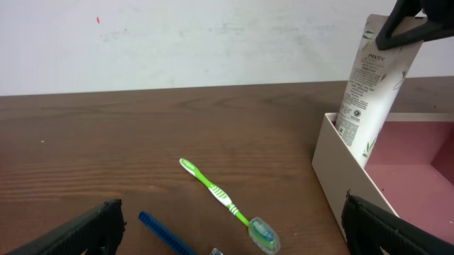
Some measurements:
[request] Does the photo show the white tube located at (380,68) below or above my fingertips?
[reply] The white tube located at (380,68) appears above the fingertips in the photo.
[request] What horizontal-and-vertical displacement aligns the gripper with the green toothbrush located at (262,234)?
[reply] Adjust 3.6 cm to the right and 13.0 cm down.
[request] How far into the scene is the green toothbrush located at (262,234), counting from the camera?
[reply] About 23.6 cm.
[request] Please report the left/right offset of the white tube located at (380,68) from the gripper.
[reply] Around 15.4 cm to the right.
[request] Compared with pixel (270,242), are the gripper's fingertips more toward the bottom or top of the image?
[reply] The gripper's fingertips are nearer the top of the image than pixel (270,242).
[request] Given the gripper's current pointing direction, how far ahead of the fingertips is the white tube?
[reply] 16.3 cm or so.
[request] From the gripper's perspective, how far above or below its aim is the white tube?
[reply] A correction of 2.5 cm up.
